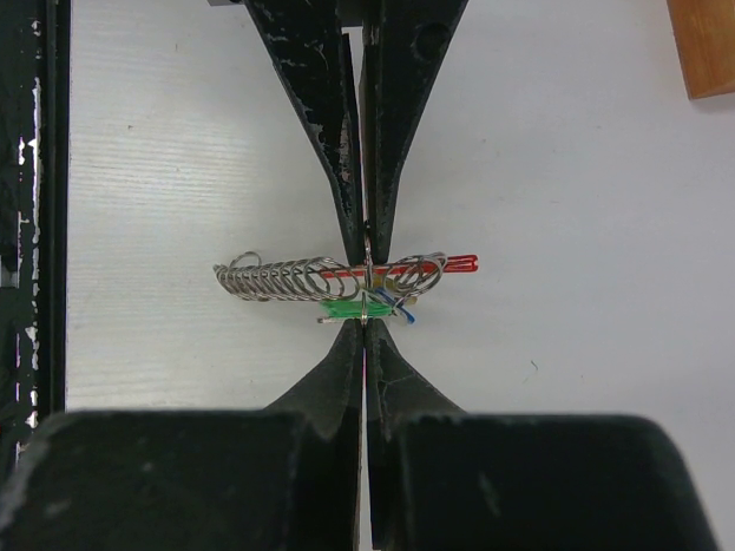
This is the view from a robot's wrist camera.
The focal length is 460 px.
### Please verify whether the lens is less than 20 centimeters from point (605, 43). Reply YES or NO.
NO

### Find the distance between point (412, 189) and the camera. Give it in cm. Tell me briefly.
31.6 centimeters from the camera.

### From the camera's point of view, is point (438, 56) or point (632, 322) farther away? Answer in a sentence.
Point (632, 322) is deeper.

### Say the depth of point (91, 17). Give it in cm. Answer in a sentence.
I'd say 27.3 centimeters.

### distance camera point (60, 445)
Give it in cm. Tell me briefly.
Depth: 3.3 centimeters.

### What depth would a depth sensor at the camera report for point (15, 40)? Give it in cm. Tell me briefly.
Maybe 26.1 centimeters.

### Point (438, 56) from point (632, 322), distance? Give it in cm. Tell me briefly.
About 33.0 centimeters.

